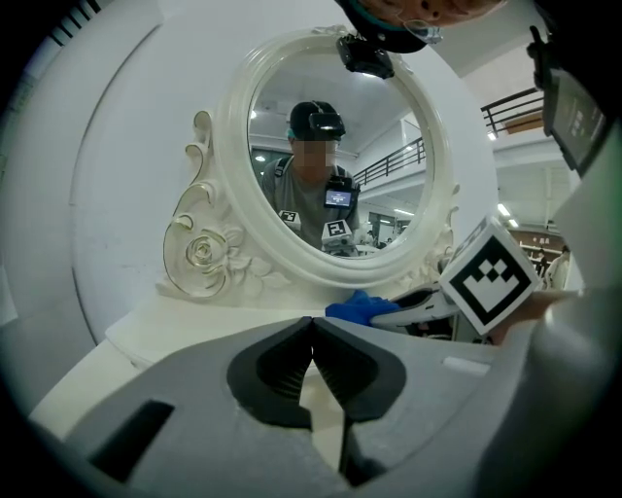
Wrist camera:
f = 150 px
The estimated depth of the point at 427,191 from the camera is 30 cm.
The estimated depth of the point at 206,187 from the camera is 18 cm.
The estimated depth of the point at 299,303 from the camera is 25 cm.
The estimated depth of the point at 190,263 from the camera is 18 cm.
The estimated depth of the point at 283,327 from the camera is 9 cm.
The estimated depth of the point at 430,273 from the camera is 33 cm.
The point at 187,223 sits 18 cm from the camera.
